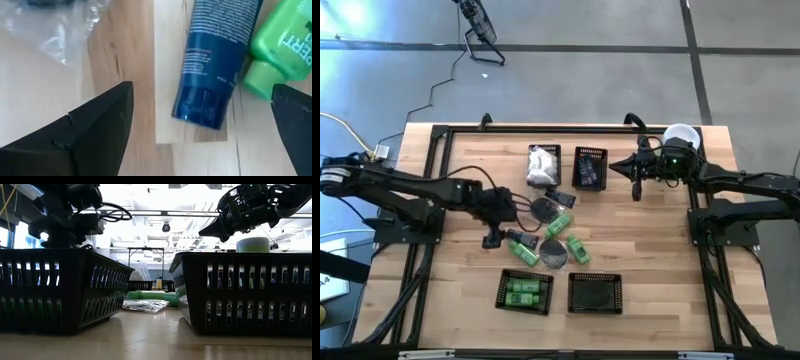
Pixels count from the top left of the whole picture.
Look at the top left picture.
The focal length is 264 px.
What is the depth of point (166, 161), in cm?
15.5
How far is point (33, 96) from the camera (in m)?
0.15
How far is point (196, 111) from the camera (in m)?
0.14
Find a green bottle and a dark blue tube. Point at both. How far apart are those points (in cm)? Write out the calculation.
Green bottle: at (308, 19), depth ≈ 14.5 cm
Dark blue tube: at (214, 51), depth ≈ 14.1 cm
Difference in the image plane ≈ 5.5 cm
Depth difference = 14.5 - 14.1 = 0.4 cm
Distance = √(difference in the image plane² + depth difference²) = √(5.5² + 0.4²) = 5.5 cm
